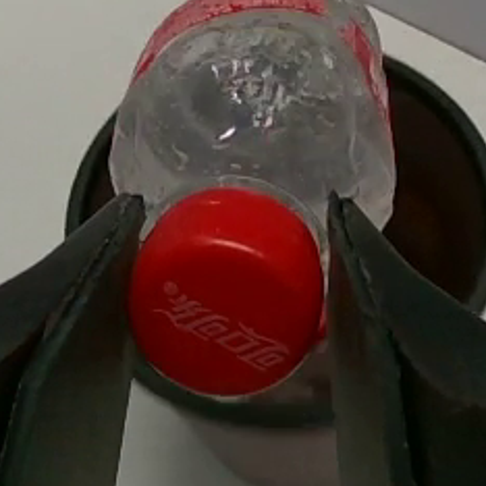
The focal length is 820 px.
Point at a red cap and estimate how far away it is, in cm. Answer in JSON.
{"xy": [225, 300], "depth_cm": 12.4}
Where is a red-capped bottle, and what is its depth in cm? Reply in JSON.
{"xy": [254, 113], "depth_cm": 16.4}
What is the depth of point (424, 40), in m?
0.724
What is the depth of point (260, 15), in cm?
18.2
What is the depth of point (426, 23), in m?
0.723
